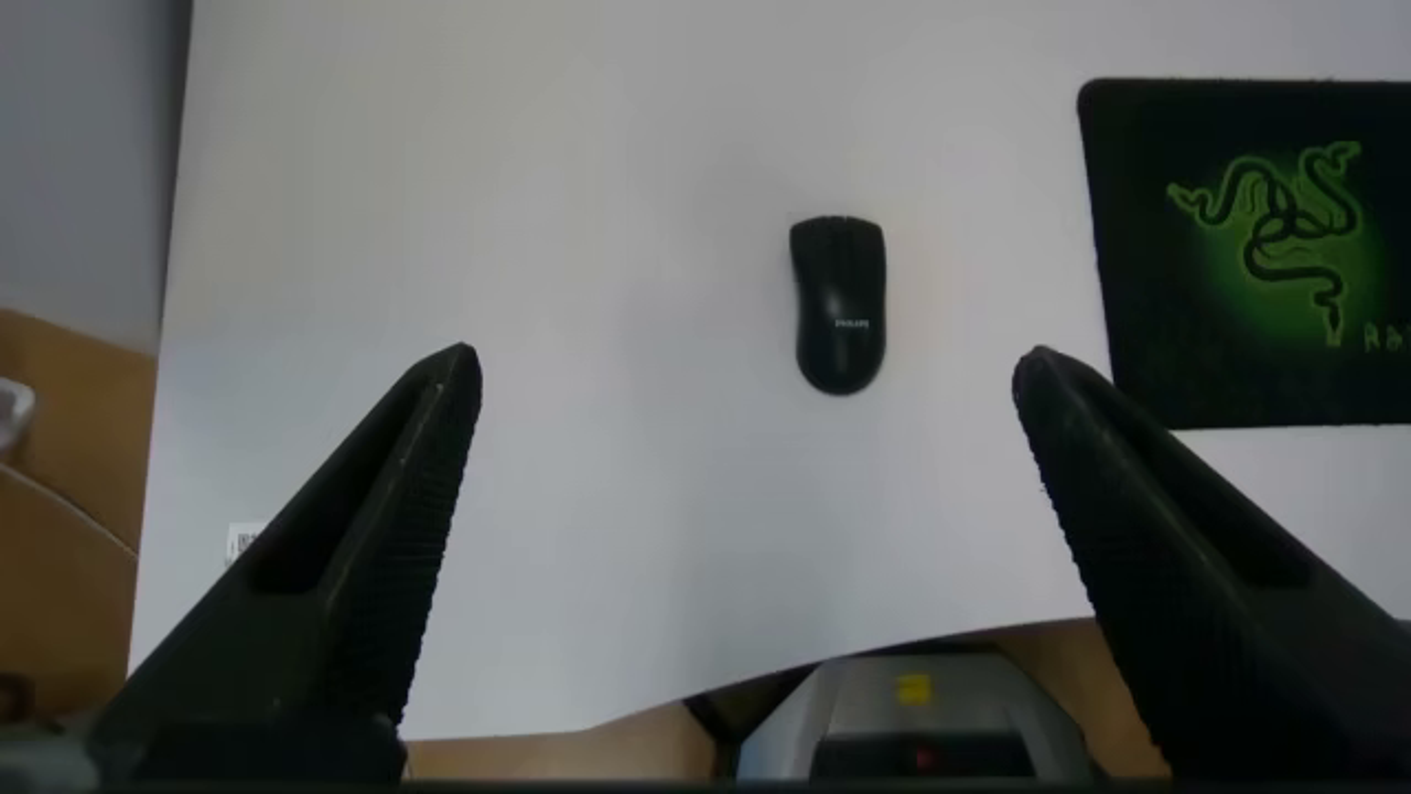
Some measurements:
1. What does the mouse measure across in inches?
About 1.9 inches.
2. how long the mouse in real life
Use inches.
About 4.3 inches.
